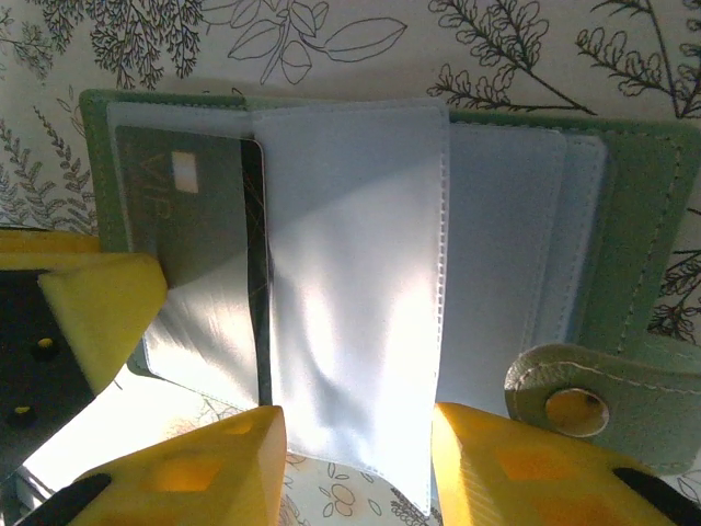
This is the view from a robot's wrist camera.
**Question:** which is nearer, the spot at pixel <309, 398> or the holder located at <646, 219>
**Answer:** Looks like the holder located at <646, 219>.

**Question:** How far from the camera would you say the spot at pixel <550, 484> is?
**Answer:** Roughly 6.0 centimeters from the viewpoint.

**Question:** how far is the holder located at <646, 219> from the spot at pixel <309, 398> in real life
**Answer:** Close to 9.4 centimeters.

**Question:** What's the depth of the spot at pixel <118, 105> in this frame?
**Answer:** 12.2 centimeters.

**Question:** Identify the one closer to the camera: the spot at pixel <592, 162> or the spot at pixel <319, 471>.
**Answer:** I'd say the spot at pixel <592, 162>.

